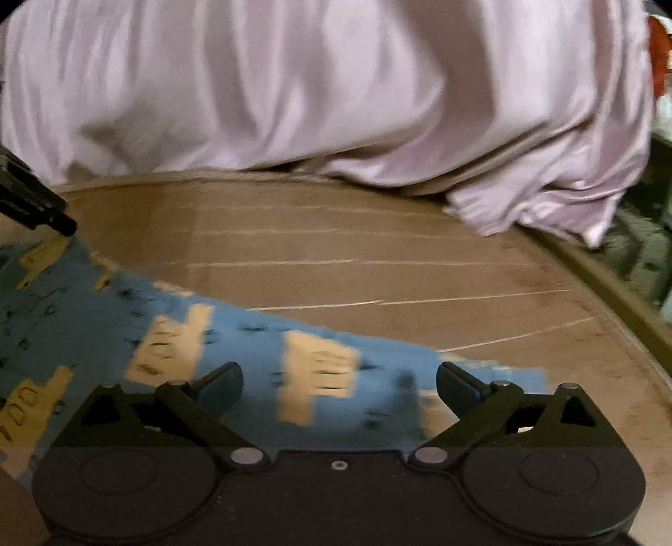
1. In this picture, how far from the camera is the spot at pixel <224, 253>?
Depth: 0.28m.
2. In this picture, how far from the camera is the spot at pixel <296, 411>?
Depth: 0.15m.
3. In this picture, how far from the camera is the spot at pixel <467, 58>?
Depth: 0.30m.
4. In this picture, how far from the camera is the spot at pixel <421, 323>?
Depth: 0.25m.
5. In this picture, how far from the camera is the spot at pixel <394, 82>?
Depth: 0.38m.
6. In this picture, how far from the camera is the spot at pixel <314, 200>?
Depth: 0.42m.
